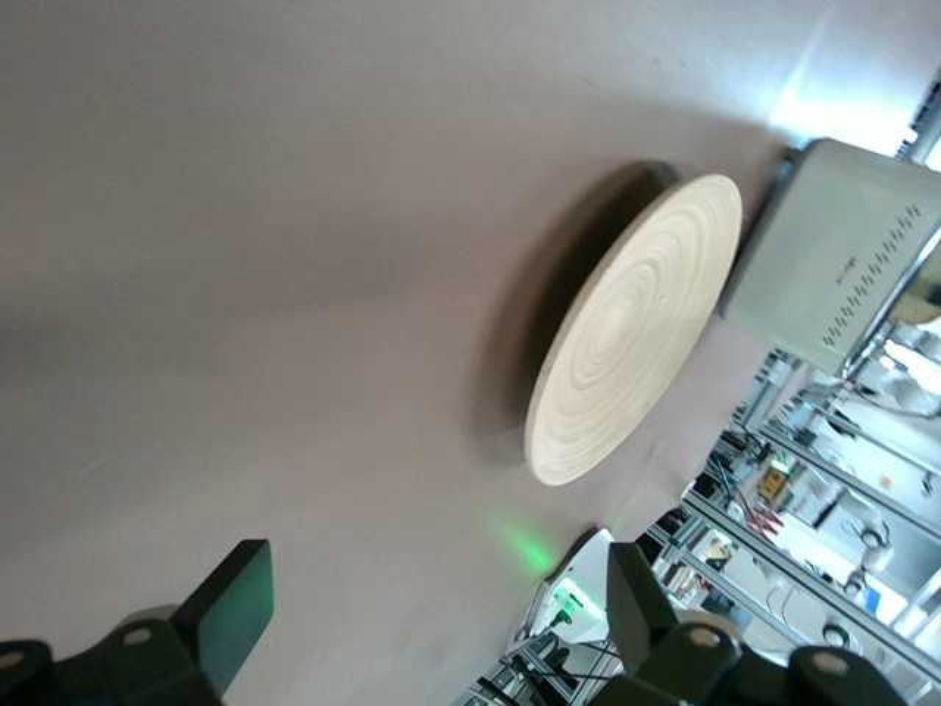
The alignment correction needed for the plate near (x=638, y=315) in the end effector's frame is 0.162 meters right and 0.071 meters up.
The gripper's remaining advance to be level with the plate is 0.374 meters.
